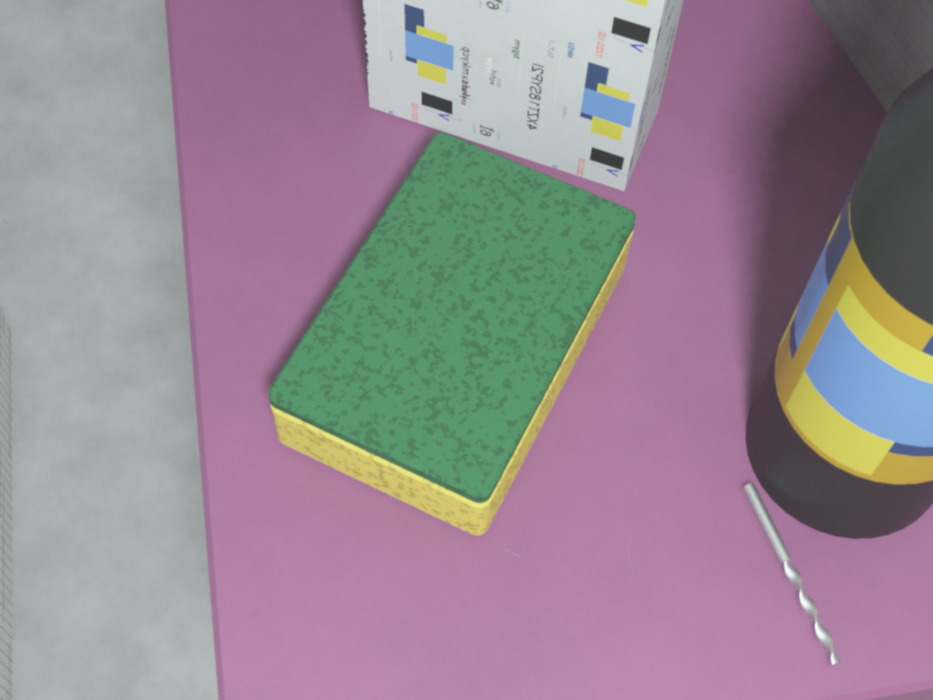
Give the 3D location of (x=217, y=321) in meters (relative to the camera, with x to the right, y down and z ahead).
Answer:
(-0.078, -0.009, 0.418)

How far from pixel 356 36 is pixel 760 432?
206 millimetres

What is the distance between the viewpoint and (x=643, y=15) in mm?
376

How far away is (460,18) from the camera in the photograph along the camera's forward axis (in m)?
0.405

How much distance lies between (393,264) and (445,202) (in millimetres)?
27

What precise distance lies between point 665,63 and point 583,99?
34 millimetres

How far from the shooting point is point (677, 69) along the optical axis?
0.473m

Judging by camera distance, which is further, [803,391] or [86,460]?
[86,460]

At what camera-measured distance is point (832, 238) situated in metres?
0.318

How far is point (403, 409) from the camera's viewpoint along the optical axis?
0.371 meters

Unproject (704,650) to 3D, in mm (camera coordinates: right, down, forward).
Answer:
(66, 84, 371)

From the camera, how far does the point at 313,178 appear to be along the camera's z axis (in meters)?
0.446

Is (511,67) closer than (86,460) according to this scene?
Yes

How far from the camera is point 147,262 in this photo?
121.3 centimetres

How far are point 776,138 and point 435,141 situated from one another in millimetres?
124

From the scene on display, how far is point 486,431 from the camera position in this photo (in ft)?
1.208

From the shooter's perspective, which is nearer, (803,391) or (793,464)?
(803,391)
